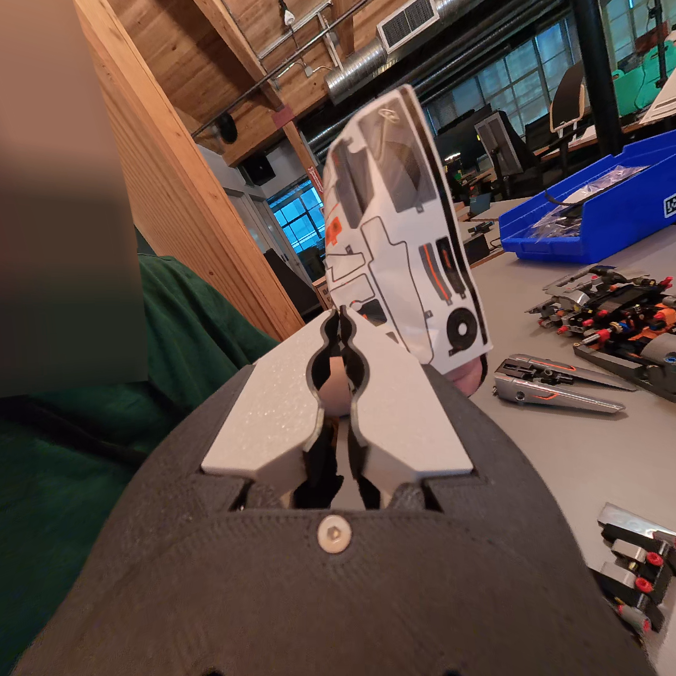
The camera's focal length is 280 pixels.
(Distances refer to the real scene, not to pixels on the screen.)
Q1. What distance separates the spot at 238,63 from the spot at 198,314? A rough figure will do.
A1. 473 cm

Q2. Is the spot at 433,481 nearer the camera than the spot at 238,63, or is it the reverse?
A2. The spot at 433,481

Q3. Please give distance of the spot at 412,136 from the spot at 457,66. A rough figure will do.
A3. 704 cm

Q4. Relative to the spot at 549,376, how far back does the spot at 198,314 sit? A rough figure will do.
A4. 7 cm

